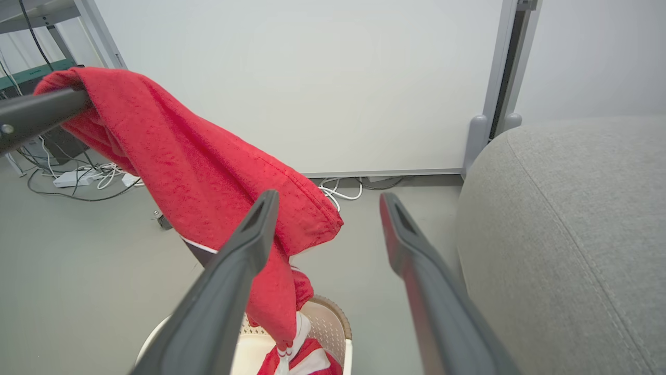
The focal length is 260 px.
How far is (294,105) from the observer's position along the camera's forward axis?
69.8 cm

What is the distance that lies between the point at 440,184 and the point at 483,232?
0.496m

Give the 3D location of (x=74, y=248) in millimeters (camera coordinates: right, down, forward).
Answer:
(-862, 213, 811)

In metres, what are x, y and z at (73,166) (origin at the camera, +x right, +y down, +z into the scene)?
(-1.406, -0.101, 1.326)

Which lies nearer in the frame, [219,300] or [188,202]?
[219,300]

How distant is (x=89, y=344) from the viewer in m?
0.541

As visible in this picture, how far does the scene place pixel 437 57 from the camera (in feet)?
1.883

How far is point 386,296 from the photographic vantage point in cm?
54.7

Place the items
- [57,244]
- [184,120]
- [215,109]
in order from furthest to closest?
[57,244], [215,109], [184,120]

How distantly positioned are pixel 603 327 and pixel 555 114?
63.7 centimetres

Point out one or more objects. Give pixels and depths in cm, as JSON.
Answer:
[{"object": "power strip", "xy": [78, 177], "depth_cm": 118.8}, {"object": "basket", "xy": [335, 325], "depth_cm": 38.3}, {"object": "jersey", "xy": [207, 166], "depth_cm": 19.0}, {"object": "seat", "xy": [573, 234], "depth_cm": 21.6}]

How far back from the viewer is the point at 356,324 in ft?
1.666

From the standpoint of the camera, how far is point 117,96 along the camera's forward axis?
5.84 inches

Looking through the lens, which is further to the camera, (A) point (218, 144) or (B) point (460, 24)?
(B) point (460, 24)

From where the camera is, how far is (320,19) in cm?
56.2

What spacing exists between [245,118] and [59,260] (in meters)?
0.767

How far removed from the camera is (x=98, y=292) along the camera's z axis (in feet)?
2.143

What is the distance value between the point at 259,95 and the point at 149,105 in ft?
1.879
